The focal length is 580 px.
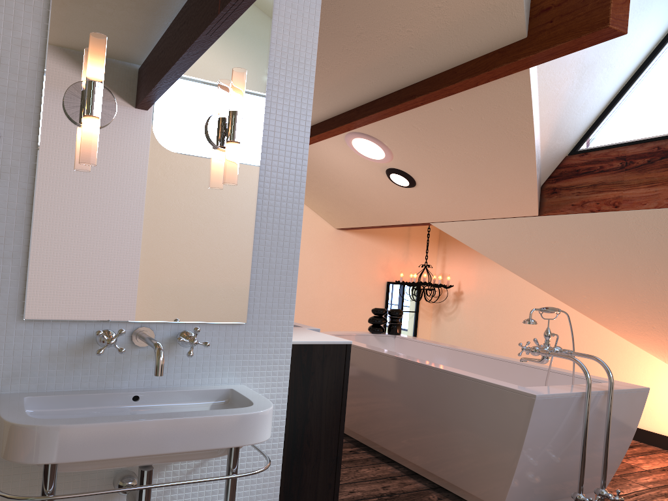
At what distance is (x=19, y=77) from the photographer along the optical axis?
57.8 inches

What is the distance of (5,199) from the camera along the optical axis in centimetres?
146

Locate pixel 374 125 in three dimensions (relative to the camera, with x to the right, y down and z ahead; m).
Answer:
(0.26, -0.93, 3.62)

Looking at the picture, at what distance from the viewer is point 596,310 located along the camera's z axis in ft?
12.3

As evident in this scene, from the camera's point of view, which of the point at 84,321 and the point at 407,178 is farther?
the point at 407,178

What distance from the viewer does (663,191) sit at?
2.95 meters

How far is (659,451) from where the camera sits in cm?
411

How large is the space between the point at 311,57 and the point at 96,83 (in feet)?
2.31

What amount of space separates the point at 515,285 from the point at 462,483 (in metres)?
3.01

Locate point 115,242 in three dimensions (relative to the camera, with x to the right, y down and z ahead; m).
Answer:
(-0.59, -0.08, 1.57)

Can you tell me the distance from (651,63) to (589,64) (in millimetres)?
429

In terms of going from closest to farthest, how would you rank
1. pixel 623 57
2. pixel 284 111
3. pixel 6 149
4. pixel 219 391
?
pixel 6 149
pixel 219 391
pixel 284 111
pixel 623 57

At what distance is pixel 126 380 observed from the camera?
5.32 ft

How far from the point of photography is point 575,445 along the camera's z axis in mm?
2690

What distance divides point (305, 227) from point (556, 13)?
146 inches

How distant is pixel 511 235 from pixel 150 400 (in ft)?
9.67

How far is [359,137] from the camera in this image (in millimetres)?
3836

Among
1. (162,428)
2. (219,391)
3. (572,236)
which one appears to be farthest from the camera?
(572,236)

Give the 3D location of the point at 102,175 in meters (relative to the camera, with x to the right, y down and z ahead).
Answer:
(-0.62, -0.26, 1.55)

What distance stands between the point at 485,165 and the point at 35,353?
2694 millimetres

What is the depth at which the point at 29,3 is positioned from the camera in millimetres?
1483

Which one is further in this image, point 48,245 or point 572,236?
point 572,236

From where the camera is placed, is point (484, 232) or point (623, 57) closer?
point (623, 57)
